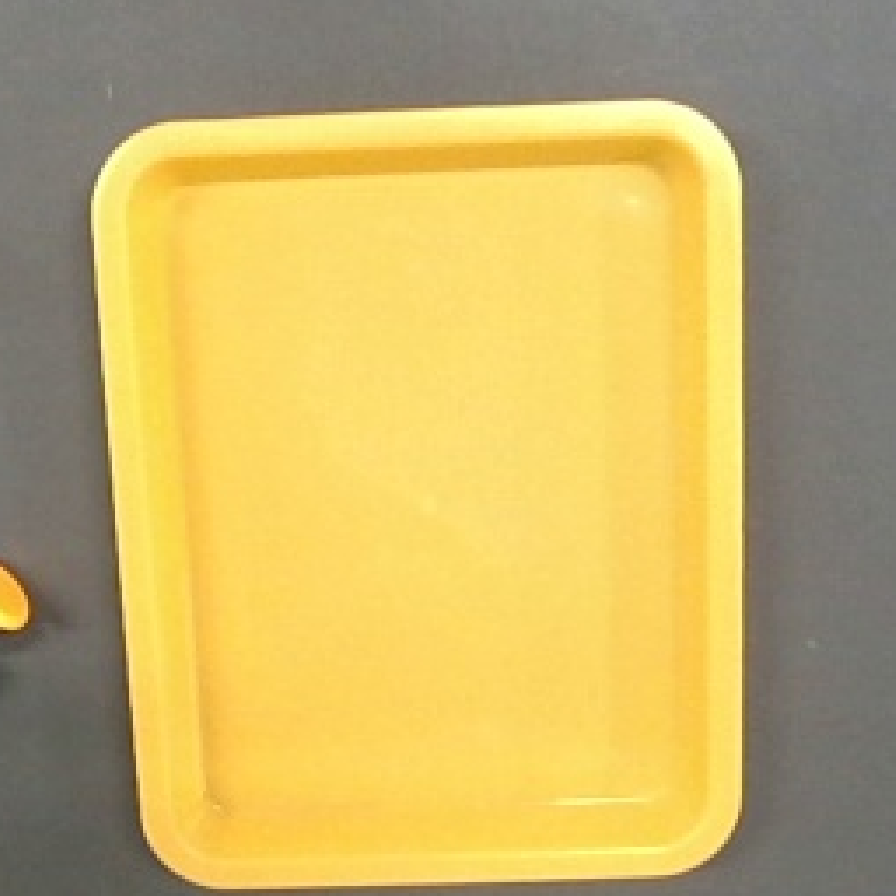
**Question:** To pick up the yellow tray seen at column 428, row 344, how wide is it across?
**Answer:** 0.265 m

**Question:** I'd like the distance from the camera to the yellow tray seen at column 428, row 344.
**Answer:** 0.589 m

